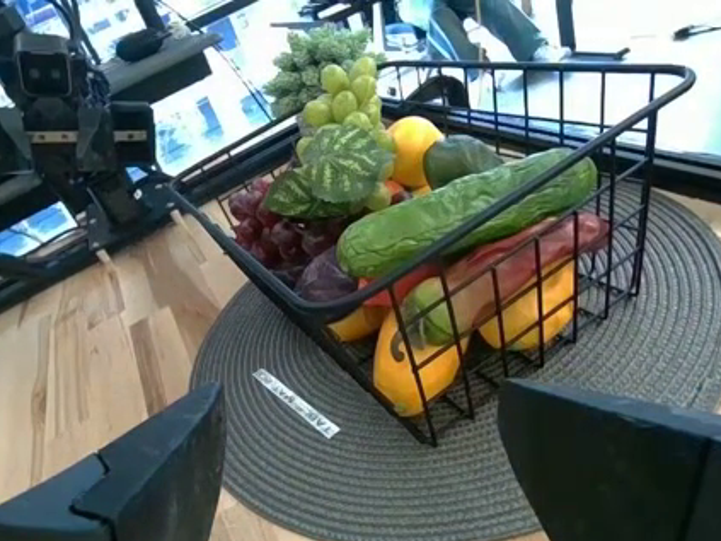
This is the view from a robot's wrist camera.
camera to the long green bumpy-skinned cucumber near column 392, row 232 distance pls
26.5 cm
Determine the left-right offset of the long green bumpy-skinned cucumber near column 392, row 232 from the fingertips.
Right by 2.8 cm
